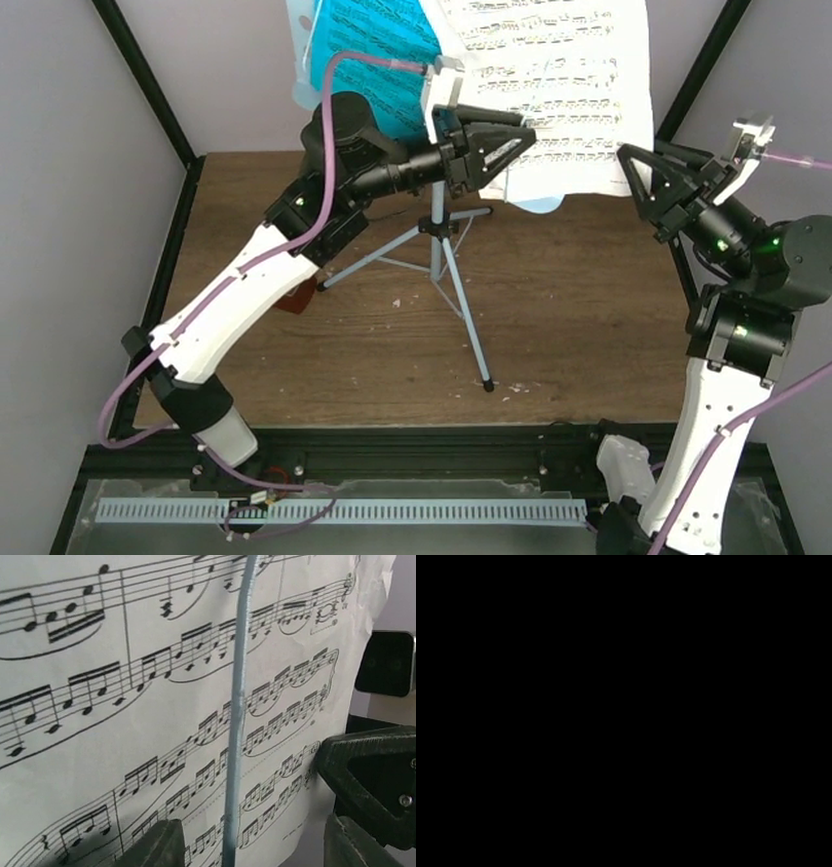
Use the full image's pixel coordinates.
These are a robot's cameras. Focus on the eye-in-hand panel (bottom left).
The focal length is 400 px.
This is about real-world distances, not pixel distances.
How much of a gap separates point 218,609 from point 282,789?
105 mm

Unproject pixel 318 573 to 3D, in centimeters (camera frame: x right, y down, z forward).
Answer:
(3.5, -4.4, 12.4)

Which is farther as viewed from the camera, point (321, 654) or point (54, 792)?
point (321, 654)

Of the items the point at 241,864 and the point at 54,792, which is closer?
the point at 54,792

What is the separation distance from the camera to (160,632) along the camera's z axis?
3.39 inches

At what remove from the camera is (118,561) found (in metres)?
0.071

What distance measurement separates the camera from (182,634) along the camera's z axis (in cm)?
9.1

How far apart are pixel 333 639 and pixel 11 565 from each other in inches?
4.75

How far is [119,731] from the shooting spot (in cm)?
9.0

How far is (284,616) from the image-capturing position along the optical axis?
12.1cm

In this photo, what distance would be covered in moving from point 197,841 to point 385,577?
5.15 inches

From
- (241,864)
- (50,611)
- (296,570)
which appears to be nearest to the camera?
(50,611)

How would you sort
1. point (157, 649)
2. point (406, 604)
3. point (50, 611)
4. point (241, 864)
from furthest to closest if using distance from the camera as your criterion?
point (406, 604) > point (241, 864) > point (157, 649) > point (50, 611)

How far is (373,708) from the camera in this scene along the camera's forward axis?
0.841ft

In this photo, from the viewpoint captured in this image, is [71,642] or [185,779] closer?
[71,642]

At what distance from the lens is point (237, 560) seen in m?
0.095

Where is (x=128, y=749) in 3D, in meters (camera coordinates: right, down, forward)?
(-0.018, 0.009, 0.094)

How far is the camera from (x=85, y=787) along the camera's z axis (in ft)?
0.289

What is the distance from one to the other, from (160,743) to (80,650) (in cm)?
3.6

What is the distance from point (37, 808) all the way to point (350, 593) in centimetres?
12.5

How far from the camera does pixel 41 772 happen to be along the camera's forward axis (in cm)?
7.8

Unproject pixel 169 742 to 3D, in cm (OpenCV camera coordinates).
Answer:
(-0.9, 0.8, 10.5)

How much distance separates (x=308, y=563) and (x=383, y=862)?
3.45 inches
